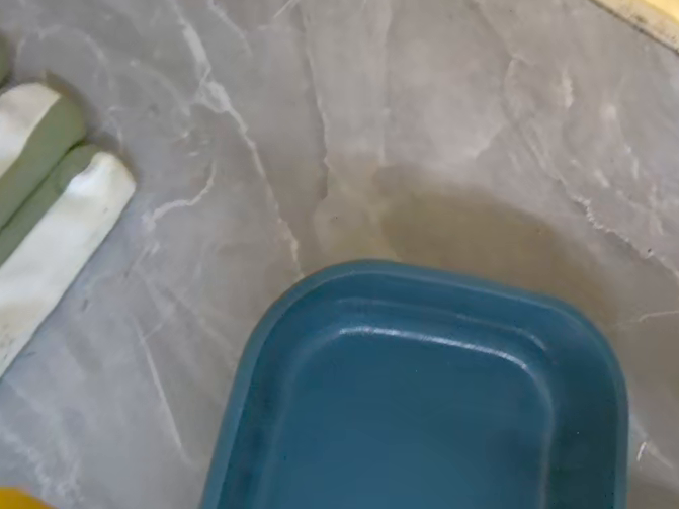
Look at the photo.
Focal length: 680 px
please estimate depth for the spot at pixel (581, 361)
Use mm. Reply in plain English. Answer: In camera coordinates, the spot at pixel (581, 361) has a depth of 311 millimeters.
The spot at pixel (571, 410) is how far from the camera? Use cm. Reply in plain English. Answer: The spot at pixel (571, 410) lies at roughly 32.8 centimeters from the camera.
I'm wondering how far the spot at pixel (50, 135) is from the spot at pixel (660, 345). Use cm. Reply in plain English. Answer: The estimated distance from the spot at pixel (50, 135) to the spot at pixel (660, 345) is 31.4 centimeters.
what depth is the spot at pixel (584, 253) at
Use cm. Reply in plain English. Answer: Seen from the camera, the spot at pixel (584, 253) lies at a depth of 37.6 centimeters.
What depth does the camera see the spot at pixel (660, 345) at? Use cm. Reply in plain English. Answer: The z-distance from the camera to the spot at pixel (660, 345) is 36.5 centimeters.
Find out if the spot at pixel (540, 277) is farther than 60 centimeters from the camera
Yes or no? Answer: no
